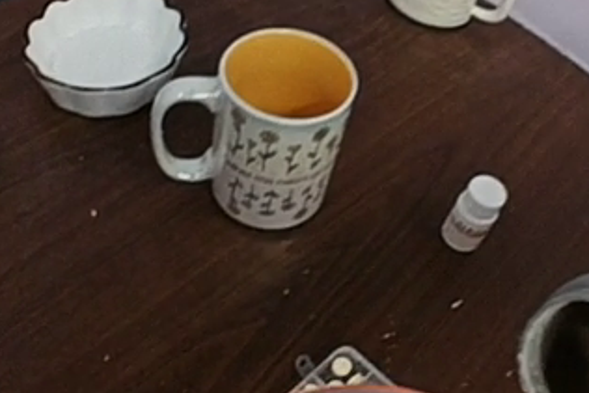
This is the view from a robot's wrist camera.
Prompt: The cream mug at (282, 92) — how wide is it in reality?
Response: Around 0.120 meters

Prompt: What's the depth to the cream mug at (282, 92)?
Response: Around 0.438 meters

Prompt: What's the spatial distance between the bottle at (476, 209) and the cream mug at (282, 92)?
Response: Around 0.162 meters

